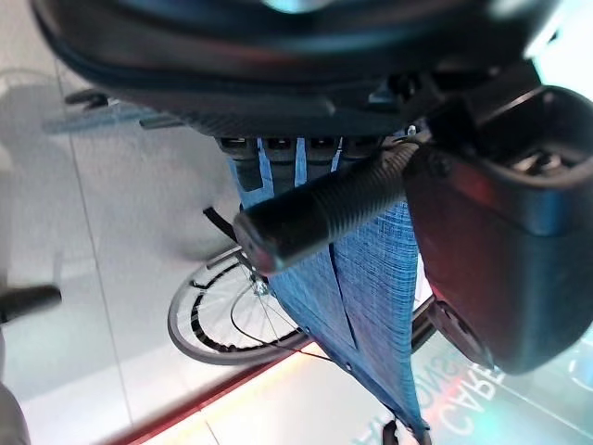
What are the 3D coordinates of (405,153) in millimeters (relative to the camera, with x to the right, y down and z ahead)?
(35, -29, 104)

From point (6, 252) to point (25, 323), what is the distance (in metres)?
0.181

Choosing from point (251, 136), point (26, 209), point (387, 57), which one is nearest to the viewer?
point (387, 57)

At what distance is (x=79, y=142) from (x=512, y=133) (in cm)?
72.2

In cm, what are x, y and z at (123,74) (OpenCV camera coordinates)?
(-3.2, -2.7, 4.8)

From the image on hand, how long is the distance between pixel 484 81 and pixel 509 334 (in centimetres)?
5.6

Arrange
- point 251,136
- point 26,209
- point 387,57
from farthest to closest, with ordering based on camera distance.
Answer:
point 26,209 > point 251,136 > point 387,57

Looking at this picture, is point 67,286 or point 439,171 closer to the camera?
point 439,171

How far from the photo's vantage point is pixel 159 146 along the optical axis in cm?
64.8

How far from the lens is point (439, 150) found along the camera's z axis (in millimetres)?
61

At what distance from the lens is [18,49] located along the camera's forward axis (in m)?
0.451

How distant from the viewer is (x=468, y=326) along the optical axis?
78 millimetres

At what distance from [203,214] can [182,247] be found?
108mm

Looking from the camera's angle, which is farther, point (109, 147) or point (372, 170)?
point (109, 147)

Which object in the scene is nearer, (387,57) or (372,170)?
(387,57)

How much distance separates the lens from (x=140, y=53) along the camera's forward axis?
0.045 meters

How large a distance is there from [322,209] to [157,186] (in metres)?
0.694

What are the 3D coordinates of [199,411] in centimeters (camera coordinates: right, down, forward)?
(-41.5, 67.3, 105.3)

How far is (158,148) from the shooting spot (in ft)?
2.124

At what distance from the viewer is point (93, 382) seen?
0.766 metres

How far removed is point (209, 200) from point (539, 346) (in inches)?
30.92

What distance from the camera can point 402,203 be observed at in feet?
0.592

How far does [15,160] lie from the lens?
0.497 meters
